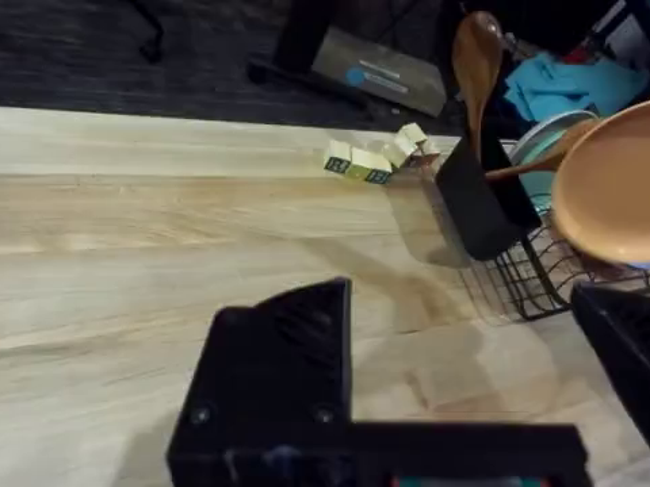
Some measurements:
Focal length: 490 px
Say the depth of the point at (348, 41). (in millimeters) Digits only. 2168
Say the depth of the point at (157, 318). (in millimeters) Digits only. 496
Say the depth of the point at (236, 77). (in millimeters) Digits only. 1955
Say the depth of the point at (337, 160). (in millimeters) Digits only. 661
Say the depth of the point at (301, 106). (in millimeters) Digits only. 2013
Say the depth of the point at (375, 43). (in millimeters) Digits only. 2244
